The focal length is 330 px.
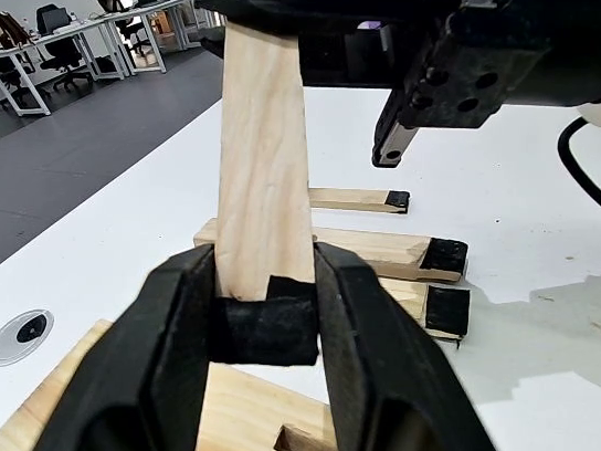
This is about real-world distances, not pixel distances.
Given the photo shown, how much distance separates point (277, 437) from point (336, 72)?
0.19m

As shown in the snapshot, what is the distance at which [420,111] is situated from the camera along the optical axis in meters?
0.13

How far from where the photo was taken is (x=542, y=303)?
0.25 m

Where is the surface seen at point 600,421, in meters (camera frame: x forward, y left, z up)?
(0.181, -0.164, -0.107)

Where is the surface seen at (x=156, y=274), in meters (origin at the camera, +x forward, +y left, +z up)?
(0.073, 0.032, -0.011)

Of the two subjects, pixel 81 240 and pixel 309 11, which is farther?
pixel 81 240

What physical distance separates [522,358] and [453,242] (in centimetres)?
10.5

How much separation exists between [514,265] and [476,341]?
0.280ft

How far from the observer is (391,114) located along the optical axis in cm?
15.2

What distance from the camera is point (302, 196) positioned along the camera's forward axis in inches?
4.06

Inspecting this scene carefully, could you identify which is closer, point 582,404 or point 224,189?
point 224,189

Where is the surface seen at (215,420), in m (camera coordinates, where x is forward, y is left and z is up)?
(0.191, 0.050, -0.116)

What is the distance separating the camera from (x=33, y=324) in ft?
1.05

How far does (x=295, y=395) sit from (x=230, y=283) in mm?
137

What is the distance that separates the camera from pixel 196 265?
0.08m

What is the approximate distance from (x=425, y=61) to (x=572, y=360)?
0.21 meters

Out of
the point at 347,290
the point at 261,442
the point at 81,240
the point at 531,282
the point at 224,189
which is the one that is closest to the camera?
the point at 347,290

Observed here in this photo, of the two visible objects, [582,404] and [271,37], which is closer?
[271,37]

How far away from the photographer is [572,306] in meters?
0.24

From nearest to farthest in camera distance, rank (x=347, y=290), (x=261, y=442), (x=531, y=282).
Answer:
(x=347, y=290)
(x=261, y=442)
(x=531, y=282)

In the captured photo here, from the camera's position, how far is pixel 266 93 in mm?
116

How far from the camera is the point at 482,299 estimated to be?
0.26m

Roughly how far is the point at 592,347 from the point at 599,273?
2.85 inches
